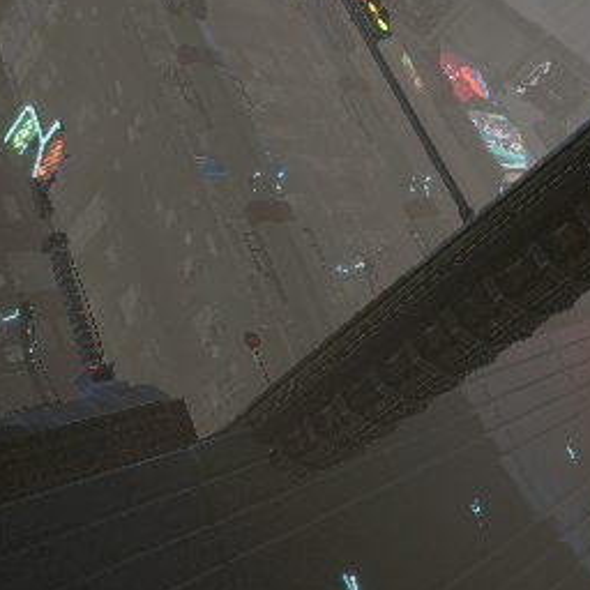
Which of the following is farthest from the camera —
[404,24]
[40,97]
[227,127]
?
[40,97]

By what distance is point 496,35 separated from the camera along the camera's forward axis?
4946 centimetres

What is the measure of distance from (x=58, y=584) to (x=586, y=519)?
1817 centimetres

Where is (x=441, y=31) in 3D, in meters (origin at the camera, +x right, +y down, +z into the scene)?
(9.91, -18.26, 48.20)

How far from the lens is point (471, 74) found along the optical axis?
68082 mm

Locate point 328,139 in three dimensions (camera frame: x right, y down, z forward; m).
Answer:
(2.37, -10.85, 50.90)

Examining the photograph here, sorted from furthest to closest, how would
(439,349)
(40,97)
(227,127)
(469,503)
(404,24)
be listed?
1. (40,97)
2. (404,24)
3. (227,127)
4. (469,503)
5. (439,349)

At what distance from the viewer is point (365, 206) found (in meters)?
49.1

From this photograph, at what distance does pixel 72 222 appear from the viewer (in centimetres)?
4560

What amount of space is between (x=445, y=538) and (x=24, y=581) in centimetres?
1167

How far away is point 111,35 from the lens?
4444cm

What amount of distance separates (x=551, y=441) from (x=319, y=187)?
2395 centimetres

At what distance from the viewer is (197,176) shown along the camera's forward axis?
3966cm

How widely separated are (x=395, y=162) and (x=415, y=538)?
23056mm

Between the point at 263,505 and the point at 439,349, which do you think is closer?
the point at 439,349

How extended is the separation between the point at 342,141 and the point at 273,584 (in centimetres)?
3651

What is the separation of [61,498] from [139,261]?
23.8 metres

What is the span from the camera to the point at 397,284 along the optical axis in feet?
52.7

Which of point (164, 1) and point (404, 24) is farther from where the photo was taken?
point (404, 24)

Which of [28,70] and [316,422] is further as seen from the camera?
[28,70]

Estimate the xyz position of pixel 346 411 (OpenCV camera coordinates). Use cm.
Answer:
(140, 267, 1876)

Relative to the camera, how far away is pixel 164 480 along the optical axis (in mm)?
19526

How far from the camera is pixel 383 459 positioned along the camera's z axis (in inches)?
922
